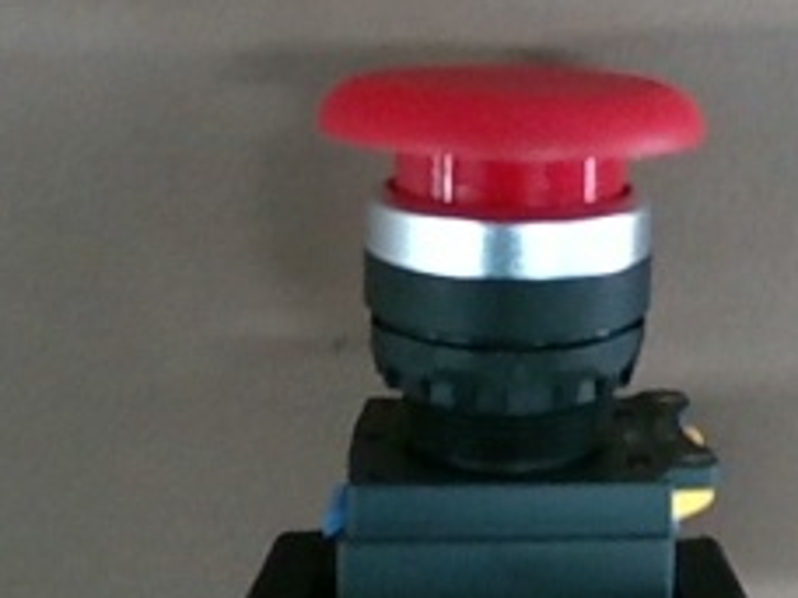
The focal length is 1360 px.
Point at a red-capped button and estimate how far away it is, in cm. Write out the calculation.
Location: (488, 138)
Endpoints: (344, 143), (698, 143)
Size in the image = 698 - 344 = 354 px
True size: about 3.7 cm
Distance = focal length * true size / size in the image = 1360 * 3.7 / 354 = 14.2 cm
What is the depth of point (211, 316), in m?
0.172
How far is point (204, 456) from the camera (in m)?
0.176
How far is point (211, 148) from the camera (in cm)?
16.7
